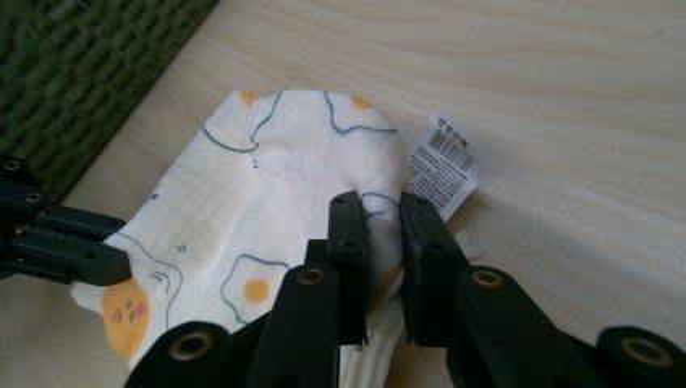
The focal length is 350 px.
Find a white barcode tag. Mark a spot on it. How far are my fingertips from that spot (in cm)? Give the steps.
Where the fingertips would meet: at (370, 214), depth: about 11.2 cm
White barcode tag: at (448, 164), depth: about 14.7 cm
Ahead = object depth - fingertip depth = 14.7 - 11.2 = 3.5 cm
Right of the fingertips: about 3.6 cm
Down from the fingertips: about -1.9 cm
Total distance = sqrt(ahead^2 + right^2 + down^2) = sqrt(3.5^2 + 3.6^2 + (-1.9)^2) = 5.4 cm
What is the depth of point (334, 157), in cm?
13.4
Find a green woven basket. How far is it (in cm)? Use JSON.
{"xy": [89, 50], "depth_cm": 25.0}
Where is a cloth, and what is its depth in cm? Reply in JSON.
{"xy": [293, 147], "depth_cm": 15.3}
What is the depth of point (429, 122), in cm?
16.6
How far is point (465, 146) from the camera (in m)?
0.15
